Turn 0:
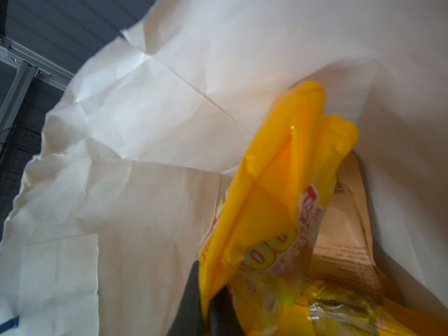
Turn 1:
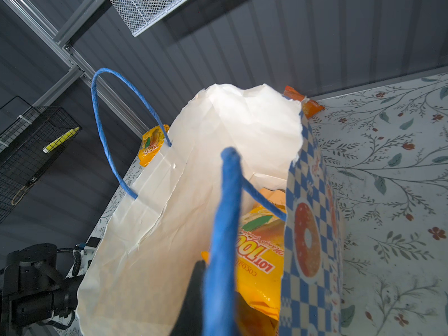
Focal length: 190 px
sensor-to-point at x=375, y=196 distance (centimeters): 35.5
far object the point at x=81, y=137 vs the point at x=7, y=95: point at x=81, y=137
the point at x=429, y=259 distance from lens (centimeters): 28.8
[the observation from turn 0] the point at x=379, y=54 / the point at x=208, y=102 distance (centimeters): 7.1
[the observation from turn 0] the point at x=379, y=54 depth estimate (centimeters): 7.4
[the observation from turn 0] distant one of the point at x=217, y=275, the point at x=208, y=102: point at x=208, y=102
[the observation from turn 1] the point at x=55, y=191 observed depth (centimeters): 61.7
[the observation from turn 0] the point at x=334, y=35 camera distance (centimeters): 6.8
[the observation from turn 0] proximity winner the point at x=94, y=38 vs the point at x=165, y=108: point at x=165, y=108
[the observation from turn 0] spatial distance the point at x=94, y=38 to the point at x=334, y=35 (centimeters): 58.7
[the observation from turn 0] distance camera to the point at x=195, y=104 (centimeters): 9.9
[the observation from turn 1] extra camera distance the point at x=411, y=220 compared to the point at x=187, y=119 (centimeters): 5.2
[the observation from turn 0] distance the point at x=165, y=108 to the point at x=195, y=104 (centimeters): 1.6
